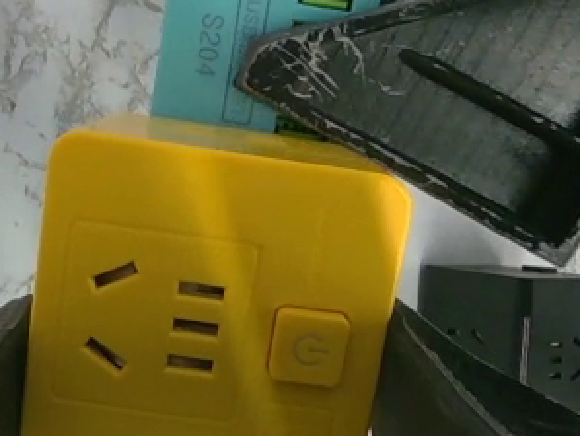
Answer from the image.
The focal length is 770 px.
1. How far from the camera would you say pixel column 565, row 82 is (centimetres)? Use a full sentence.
Pixel column 565, row 82 appears at a camera distance of 16.7 centimetres.
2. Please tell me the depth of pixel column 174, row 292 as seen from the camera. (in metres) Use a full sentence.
The distance between the lens and pixel column 174, row 292 is 0.121 metres.
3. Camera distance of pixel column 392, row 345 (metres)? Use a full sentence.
Relative to the camera, pixel column 392, row 345 sits at a depth of 0.123 metres.
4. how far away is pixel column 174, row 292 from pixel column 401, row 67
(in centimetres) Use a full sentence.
As the crow flies, pixel column 401, row 67 to pixel column 174, row 292 is 7.5 centimetres.
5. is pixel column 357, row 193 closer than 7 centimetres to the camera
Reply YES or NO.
NO
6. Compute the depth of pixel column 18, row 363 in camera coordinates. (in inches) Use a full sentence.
The depth of pixel column 18, row 363 is 4.6 inches.
